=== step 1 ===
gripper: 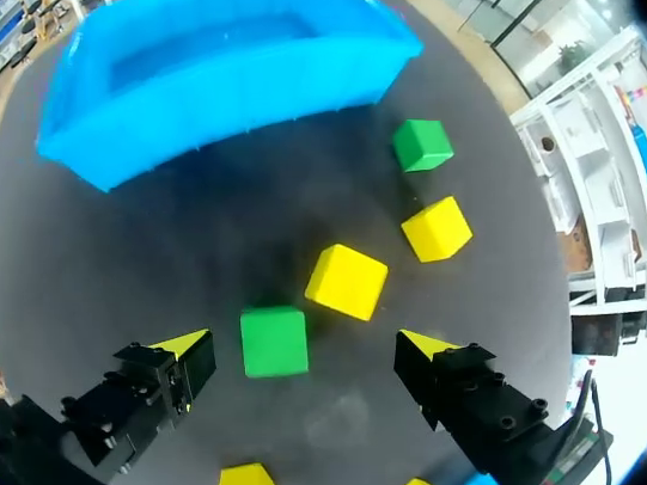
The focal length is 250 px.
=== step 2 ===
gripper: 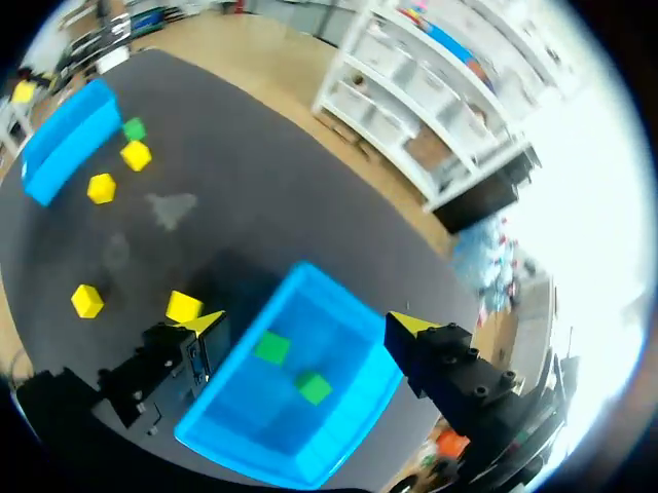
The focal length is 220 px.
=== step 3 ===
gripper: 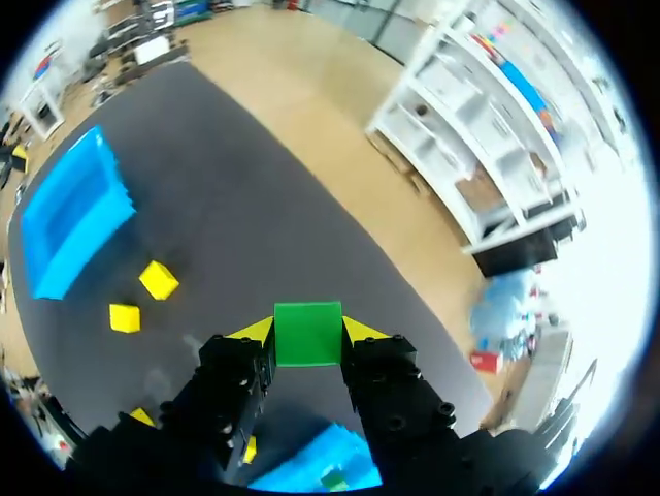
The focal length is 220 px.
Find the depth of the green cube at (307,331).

9.7 cm

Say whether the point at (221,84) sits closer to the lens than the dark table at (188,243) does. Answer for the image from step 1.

Yes

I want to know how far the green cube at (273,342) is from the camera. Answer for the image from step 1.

10.2 cm

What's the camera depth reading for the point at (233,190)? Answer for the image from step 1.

13.9 cm

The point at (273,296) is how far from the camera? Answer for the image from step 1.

13.3 cm

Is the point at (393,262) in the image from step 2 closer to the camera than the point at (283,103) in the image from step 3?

Yes

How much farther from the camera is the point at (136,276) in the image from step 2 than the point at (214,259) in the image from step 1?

6.6 cm

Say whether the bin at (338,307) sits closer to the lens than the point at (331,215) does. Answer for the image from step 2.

Yes

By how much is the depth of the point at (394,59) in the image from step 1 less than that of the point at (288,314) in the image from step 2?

12.2 cm

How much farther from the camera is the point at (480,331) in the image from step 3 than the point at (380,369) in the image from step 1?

94.0 cm

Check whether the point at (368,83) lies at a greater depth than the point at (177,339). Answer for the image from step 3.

Yes

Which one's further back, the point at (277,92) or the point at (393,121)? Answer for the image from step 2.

The point at (277,92)

